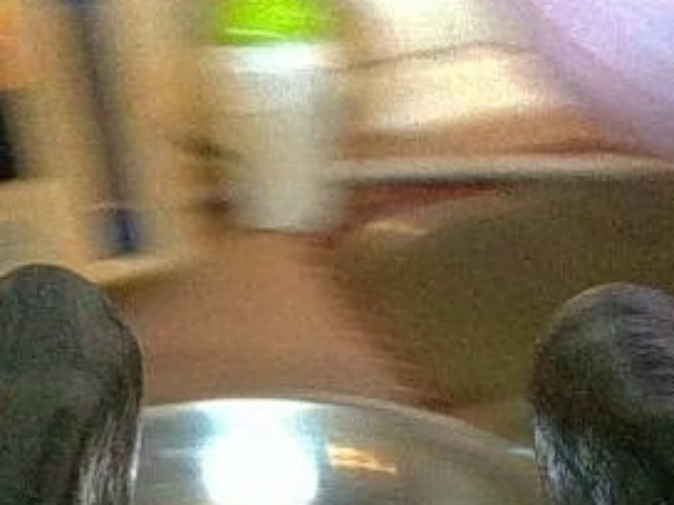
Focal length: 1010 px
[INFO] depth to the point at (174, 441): 23.7 cm
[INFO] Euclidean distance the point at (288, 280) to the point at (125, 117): 9.9 cm
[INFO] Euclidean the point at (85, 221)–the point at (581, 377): 27.4 cm
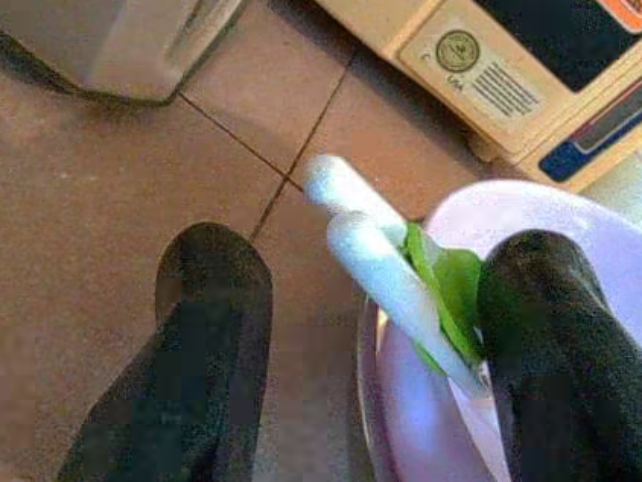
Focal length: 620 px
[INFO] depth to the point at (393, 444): 12.0 cm
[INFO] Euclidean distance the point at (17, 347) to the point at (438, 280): 8.5 cm
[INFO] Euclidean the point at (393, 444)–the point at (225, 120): 13.2 cm
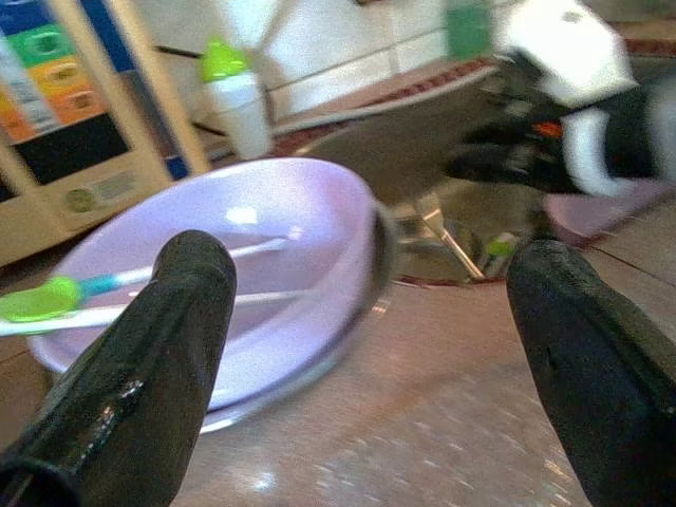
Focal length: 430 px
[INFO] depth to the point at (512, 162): 26.7 cm
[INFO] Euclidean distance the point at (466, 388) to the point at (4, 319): 17.6 cm
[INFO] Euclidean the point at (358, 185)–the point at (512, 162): 12.7 cm
